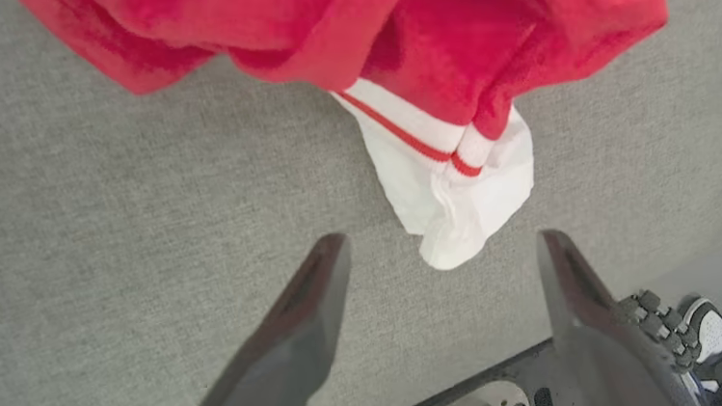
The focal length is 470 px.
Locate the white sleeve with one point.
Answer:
(463, 199)

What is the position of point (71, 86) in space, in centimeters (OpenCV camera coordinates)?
(-9.1, -3.7, 16.4)

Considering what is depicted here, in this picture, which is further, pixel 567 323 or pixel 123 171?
pixel 123 171

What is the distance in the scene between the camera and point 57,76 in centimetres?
16.2

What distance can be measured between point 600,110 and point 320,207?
0.461 ft

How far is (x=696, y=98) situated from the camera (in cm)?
22.7

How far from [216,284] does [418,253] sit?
81mm

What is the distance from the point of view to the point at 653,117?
0.222 metres

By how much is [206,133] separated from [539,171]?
0.141 m

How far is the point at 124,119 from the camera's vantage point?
16.9cm

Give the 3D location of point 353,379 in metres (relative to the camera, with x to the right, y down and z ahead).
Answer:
(-0.002, 0.078, 0.221)

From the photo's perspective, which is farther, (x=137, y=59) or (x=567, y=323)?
(x=137, y=59)

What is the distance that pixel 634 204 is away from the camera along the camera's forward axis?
23.3 cm

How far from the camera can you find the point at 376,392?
22.7 centimetres

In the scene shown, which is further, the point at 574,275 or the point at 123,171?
the point at 123,171

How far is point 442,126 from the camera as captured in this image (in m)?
0.138

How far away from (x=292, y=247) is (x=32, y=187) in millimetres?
85

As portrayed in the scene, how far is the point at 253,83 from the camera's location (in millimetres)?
174
